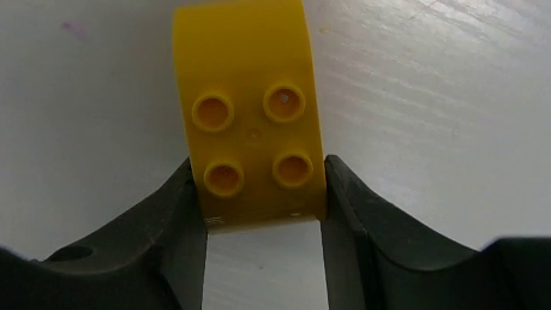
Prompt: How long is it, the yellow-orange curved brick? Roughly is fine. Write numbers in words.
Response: Six centimetres.

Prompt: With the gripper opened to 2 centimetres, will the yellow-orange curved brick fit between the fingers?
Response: No.

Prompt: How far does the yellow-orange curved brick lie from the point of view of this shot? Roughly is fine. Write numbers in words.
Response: Eleven centimetres.

